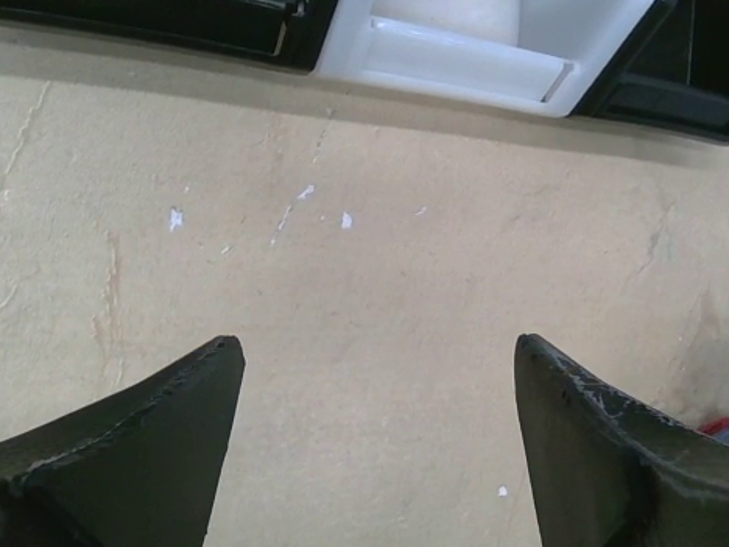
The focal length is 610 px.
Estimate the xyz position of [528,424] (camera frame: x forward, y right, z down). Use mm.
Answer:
(129, 35, 32)

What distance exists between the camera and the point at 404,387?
0.942 ft

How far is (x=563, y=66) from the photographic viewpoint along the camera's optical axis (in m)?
0.25

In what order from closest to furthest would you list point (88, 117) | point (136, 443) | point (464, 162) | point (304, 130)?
point (136, 443) < point (88, 117) < point (304, 130) < point (464, 162)

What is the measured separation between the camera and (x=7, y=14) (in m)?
0.19

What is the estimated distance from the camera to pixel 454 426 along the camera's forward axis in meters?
0.30

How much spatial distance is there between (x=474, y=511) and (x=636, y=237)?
174 mm

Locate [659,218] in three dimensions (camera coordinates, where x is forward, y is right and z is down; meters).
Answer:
(0.338, 0.171, -0.031)

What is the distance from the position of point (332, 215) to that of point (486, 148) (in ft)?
0.28

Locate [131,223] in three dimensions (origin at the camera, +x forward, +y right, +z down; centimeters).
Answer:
(23.7, -8.9, -1.9)

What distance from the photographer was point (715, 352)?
0.36 metres

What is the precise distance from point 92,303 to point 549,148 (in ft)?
0.73

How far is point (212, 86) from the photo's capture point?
24.3 cm

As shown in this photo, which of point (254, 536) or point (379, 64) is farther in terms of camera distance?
point (254, 536)

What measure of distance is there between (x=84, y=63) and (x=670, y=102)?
0.850 ft

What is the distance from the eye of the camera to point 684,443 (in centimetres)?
7.9

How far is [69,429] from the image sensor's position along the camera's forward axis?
91 mm

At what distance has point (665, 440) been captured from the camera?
0.265 feet

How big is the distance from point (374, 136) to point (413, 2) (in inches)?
2.54

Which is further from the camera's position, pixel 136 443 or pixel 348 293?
pixel 348 293

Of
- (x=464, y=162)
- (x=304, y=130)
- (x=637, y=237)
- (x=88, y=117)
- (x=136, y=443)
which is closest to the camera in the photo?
(x=136, y=443)

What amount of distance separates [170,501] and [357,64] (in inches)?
6.70

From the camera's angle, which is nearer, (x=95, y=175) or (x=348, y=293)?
(x=95, y=175)
